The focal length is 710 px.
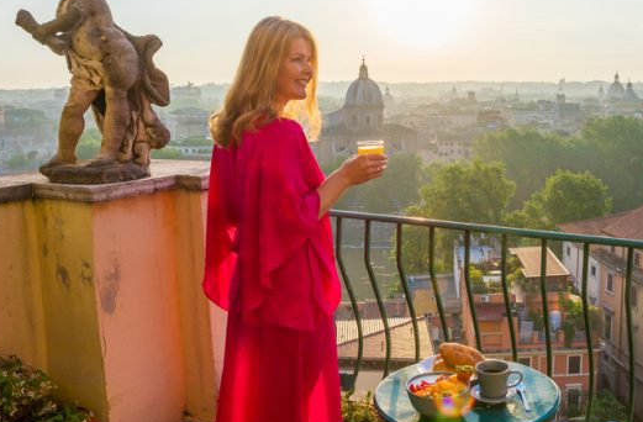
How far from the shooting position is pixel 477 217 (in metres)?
47.8

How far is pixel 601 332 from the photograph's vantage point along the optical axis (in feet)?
110

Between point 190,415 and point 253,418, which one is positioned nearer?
point 253,418

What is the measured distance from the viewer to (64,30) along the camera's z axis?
3.27 m

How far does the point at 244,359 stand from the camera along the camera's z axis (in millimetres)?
2766

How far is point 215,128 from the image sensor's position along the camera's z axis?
2.69m

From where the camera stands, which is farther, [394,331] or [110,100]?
[394,331]

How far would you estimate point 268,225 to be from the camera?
8.09ft

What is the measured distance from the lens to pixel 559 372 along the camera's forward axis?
86.6 ft

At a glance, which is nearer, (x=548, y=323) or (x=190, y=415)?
(x=548, y=323)

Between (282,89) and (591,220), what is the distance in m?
43.9

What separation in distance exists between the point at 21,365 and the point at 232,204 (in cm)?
141

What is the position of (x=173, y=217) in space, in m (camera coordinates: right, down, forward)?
(-0.69, 0.03, 3.53)

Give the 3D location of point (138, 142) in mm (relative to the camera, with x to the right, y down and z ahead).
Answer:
(-816, -314, 3416)

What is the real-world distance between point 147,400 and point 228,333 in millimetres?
971

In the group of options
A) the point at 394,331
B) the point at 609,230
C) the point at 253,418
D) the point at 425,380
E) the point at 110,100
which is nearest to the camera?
the point at 425,380

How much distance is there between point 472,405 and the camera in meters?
2.22

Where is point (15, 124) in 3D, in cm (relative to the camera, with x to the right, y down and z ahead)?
(-2447, -713, 6253)

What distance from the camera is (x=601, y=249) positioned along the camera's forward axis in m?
35.1

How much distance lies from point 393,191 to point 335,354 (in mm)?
77337

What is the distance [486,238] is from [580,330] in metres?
16.3

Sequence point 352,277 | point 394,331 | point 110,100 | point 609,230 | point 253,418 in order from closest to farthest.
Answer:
point 253,418
point 110,100
point 394,331
point 609,230
point 352,277

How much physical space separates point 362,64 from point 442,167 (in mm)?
19870
